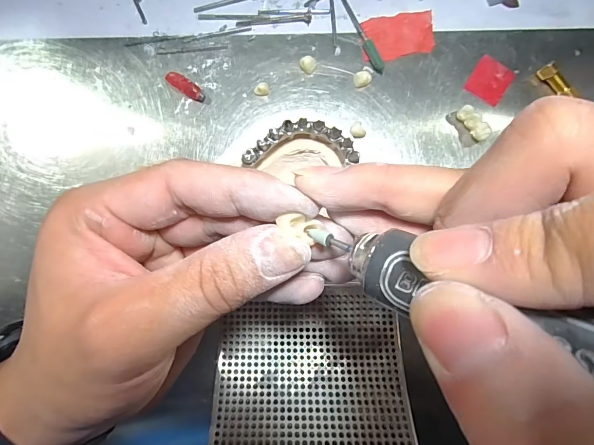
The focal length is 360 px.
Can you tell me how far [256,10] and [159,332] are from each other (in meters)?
0.20

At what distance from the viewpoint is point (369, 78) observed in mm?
210

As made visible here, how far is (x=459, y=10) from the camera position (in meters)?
0.22

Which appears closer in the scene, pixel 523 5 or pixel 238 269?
pixel 238 269

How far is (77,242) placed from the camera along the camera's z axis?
0.12 meters

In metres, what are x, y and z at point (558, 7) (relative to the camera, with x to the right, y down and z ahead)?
(0.159, -0.132, 0.222)

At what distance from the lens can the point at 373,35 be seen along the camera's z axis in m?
0.21

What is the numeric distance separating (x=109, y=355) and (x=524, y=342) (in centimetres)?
10.1

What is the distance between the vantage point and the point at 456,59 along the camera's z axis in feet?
0.71

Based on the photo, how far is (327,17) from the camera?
0.709 feet

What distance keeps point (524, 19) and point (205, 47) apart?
196mm

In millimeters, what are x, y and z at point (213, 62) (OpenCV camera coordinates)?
(-52, -99, 213)

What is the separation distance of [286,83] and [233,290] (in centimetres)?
14.9

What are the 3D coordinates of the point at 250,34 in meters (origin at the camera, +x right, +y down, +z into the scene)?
(-0.030, -0.116, 0.214)

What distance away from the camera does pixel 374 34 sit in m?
0.21

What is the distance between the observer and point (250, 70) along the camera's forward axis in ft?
0.70

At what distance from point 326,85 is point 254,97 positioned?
1.74 inches

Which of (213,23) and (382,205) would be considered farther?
(213,23)

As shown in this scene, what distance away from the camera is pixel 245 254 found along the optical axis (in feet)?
0.36

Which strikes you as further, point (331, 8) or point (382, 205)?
point (331, 8)

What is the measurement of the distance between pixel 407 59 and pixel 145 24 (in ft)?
0.54
